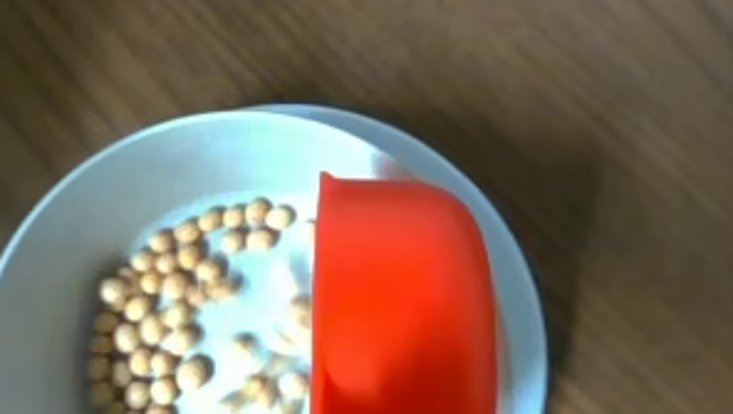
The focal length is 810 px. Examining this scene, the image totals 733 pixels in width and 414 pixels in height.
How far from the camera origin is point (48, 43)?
267mm

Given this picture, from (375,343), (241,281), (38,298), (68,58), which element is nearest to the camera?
(375,343)

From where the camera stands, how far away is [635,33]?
0.916ft

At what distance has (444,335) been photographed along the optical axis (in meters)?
0.124

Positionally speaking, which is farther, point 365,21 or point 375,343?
point 365,21

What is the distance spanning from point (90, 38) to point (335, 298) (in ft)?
0.600

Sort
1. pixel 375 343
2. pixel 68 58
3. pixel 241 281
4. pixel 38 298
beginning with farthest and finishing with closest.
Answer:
pixel 68 58
pixel 241 281
pixel 38 298
pixel 375 343

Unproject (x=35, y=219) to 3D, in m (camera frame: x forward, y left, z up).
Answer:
(0.175, 0.074, -0.003)

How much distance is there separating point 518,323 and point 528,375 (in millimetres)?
14

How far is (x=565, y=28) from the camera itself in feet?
0.912

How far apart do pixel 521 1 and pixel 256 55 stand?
9.1cm

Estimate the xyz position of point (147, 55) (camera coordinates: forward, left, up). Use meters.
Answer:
(0.268, 0.074, 0.051)

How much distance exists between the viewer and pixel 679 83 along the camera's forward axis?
0.278 metres

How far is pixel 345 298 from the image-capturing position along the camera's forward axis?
0.125 metres

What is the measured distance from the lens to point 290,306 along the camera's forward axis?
0.708 ft

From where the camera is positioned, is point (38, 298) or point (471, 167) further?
point (471, 167)

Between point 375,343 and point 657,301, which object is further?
point 657,301

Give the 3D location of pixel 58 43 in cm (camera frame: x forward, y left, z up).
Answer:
(26.7, 10.5, 5.5)

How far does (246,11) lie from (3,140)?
92 millimetres

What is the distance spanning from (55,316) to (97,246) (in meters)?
0.020

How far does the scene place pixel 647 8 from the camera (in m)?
0.281

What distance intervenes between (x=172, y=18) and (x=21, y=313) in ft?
0.413

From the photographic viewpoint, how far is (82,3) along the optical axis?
269 millimetres
